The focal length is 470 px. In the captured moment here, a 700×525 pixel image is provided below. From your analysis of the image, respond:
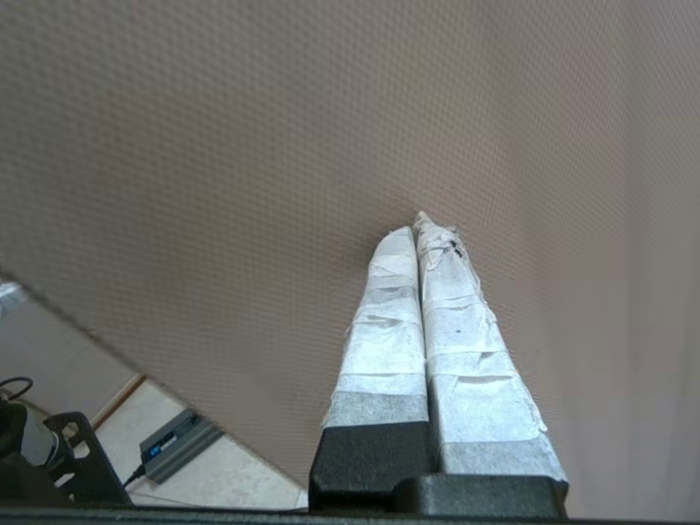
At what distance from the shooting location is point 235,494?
1013mm

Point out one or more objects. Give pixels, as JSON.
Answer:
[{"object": "door panel", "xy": [273, 146]}]

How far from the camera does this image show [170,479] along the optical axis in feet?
3.71

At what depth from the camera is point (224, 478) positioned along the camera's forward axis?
3.435 ft

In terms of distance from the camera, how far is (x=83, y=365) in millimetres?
1269
